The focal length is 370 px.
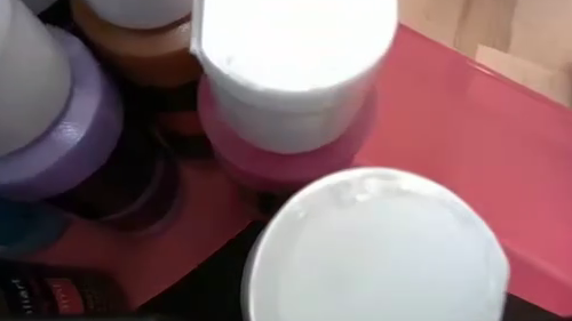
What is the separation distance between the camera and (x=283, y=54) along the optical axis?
54 millimetres

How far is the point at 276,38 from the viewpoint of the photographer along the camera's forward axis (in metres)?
0.054

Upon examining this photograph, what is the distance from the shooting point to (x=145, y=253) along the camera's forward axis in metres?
0.128

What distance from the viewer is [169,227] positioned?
0.426 feet

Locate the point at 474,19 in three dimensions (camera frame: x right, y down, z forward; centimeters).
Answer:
(8.4, -6.3, 16.7)

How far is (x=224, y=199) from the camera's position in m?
0.134

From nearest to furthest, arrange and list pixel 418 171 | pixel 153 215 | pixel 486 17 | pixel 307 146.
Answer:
pixel 307 146
pixel 153 215
pixel 418 171
pixel 486 17

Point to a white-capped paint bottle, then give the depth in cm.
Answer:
(375, 272), 4.9 cm

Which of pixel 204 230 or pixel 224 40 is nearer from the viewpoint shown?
pixel 224 40

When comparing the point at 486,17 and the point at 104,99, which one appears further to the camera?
the point at 486,17

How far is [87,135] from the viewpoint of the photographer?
0.069 meters

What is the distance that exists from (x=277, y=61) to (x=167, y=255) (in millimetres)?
97

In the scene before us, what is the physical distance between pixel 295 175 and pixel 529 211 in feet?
0.357

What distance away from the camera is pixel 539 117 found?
0.151 meters

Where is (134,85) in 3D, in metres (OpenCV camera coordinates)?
(-0.036, -0.018, 0.087)

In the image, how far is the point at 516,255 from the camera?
13.3cm

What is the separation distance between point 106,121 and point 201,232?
0.066m

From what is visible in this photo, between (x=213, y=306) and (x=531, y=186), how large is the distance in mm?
134
